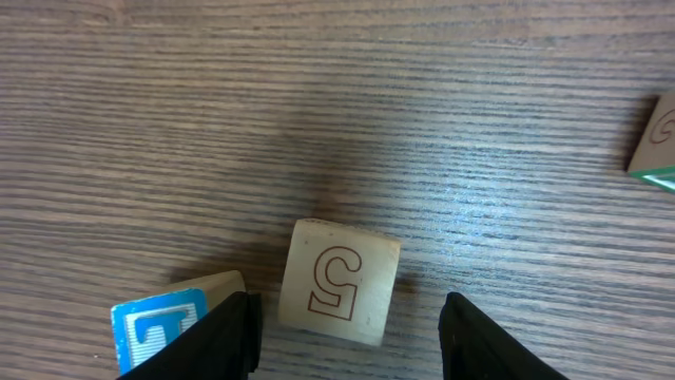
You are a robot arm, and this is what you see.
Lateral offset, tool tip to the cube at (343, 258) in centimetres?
About 0.2 cm to the right, I think.
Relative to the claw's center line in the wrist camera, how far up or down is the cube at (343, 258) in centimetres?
Moving 1.6 cm up aligns it.
